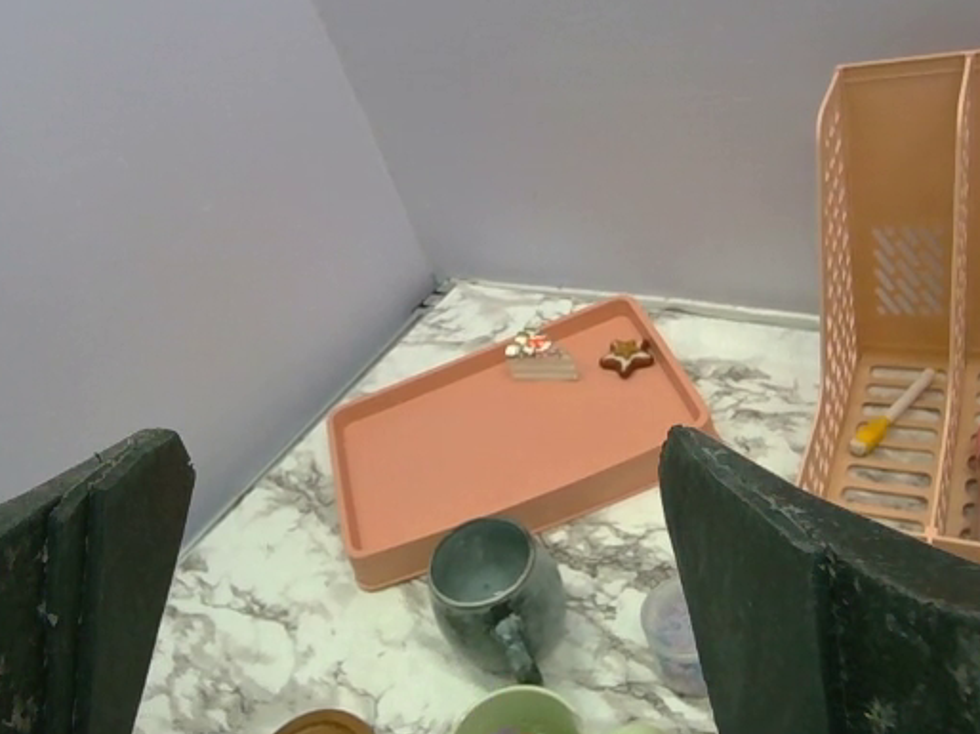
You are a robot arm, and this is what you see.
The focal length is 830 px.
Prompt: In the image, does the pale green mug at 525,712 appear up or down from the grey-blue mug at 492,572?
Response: down

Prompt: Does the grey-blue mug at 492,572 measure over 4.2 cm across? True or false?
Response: true

